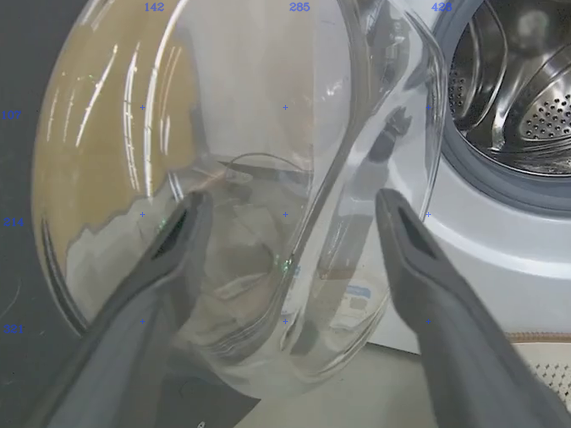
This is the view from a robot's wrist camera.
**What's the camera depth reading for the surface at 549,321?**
Around 22.0 inches.

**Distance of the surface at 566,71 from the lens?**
Around 28.3 inches.

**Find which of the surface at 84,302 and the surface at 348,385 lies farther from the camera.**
The surface at 348,385.

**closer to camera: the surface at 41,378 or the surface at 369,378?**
The surface at 41,378.

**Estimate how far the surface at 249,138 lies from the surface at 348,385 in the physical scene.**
Around 23.3 inches.

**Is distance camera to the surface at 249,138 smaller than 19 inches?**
Yes.

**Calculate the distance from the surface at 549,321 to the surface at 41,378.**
Around 23.5 inches.

